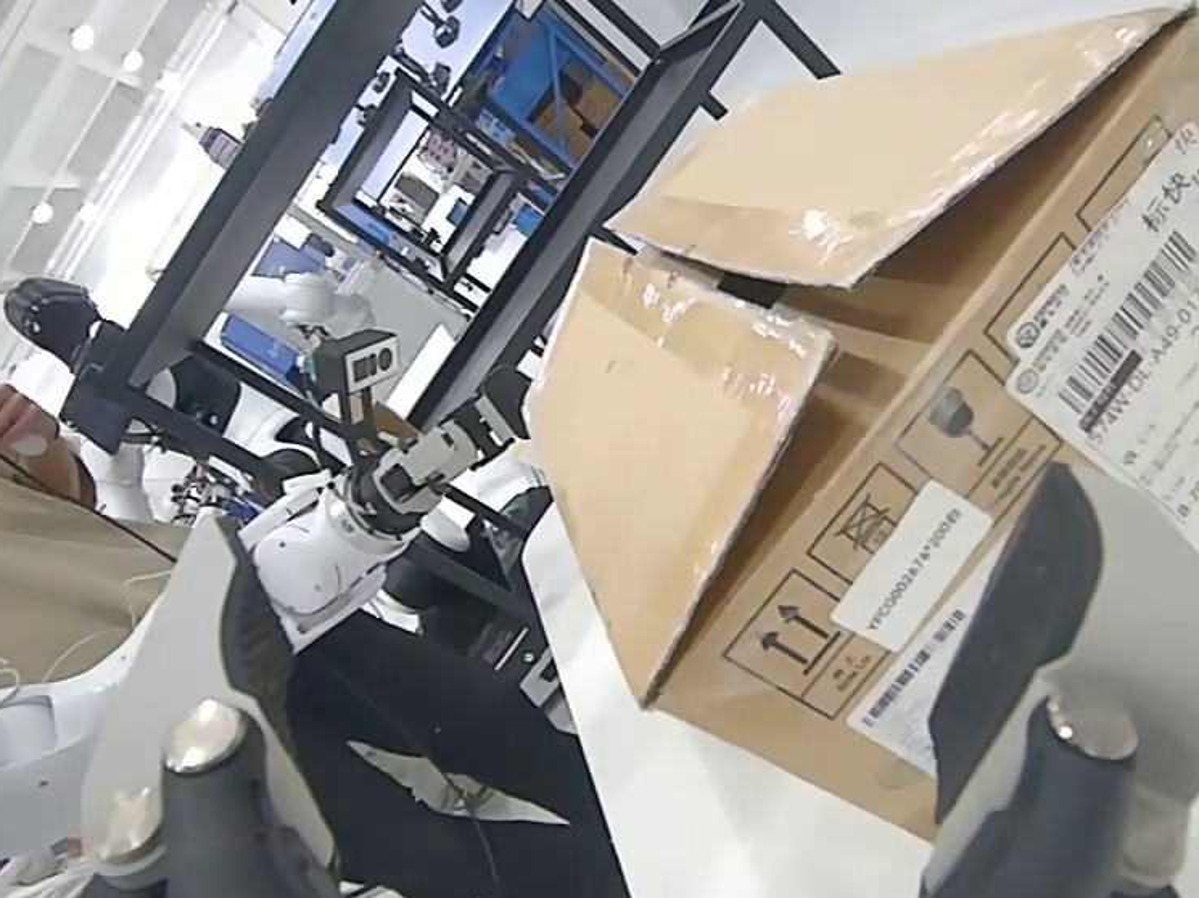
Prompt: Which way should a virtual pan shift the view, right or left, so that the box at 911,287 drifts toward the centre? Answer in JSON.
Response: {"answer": "right"}

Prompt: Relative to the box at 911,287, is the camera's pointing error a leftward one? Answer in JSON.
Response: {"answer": "yes"}

